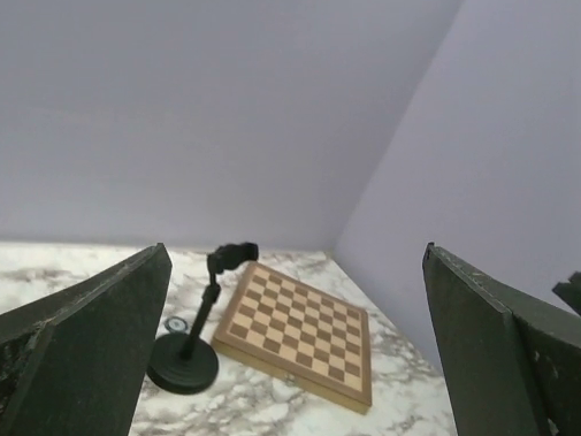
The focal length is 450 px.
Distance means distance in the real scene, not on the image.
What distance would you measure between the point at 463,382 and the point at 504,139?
922 mm

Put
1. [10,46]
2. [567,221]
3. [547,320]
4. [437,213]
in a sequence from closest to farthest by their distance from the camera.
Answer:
[547,320]
[10,46]
[567,221]
[437,213]

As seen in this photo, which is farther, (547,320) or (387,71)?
(387,71)

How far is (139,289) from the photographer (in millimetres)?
129

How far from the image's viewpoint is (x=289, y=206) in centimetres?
108.7

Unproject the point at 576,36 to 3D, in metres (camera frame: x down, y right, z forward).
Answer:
(-0.349, 0.550, 0.816)

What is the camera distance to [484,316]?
0.097 metres

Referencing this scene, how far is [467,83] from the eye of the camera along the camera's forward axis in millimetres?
986

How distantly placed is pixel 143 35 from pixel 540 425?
746 mm

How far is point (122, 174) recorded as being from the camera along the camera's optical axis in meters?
0.817

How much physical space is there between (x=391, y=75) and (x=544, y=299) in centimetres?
57.2

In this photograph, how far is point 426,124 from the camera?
106.5cm

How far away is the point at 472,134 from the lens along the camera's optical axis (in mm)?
973

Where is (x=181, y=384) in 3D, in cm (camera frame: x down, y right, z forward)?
(23.4, -15.3, 64.8)

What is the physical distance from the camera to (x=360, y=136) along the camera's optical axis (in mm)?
1072

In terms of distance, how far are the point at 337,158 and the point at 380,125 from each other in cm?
13.4

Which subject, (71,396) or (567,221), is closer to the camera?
(71,396)

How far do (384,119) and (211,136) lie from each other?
1.466ft

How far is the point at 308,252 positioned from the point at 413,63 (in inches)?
21.39

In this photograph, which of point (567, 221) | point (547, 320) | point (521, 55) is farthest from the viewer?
point (521, 55)

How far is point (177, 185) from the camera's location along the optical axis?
890 millimetres

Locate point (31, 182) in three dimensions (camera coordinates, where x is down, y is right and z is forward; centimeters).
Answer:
(-5.8, -41.8, 74.4)
